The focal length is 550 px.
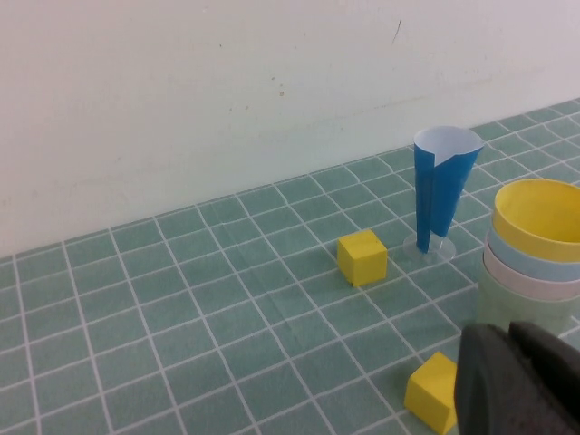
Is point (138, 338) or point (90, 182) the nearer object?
point (138, 338)

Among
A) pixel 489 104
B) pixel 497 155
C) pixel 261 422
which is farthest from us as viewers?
pixel 489 104

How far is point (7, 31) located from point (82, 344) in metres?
0.286

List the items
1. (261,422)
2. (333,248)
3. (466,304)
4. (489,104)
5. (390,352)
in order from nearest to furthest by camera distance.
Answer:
1. (261,422)
2. (390,352)
3. (466,304)
4. (333,248)
5. (489,104)

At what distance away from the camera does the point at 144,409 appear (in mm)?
438

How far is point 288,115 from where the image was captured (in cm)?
66.6

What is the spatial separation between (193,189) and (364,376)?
31.8 cm

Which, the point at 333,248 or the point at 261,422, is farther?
the point at 333,248

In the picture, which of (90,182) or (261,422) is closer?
(261,422)

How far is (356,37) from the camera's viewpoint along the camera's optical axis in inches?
25.62

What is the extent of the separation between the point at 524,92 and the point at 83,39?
619 millimetres

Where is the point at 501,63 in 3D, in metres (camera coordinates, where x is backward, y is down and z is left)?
(-0.774, -0.222, -0.292)

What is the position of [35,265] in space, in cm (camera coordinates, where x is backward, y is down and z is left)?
(-58.4, 4.5, 26.8)

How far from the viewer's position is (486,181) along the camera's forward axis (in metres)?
0.693

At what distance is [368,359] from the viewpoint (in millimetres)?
472

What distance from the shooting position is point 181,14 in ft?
1.804

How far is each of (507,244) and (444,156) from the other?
0.123m

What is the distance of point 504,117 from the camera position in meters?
0.833

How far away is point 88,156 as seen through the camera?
58.4 cm

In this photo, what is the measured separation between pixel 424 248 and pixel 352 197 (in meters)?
0.134

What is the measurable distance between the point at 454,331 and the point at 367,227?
6.69 inches

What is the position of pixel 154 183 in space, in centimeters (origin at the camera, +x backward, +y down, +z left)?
(-63.4, -4.6, 15.7)

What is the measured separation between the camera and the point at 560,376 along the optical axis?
0.300 feet
